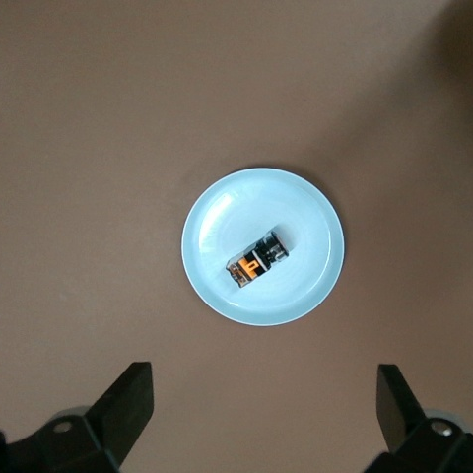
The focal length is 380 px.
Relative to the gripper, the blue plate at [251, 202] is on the left.
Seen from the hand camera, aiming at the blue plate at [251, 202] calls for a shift up.
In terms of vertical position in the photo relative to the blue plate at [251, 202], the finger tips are further down.
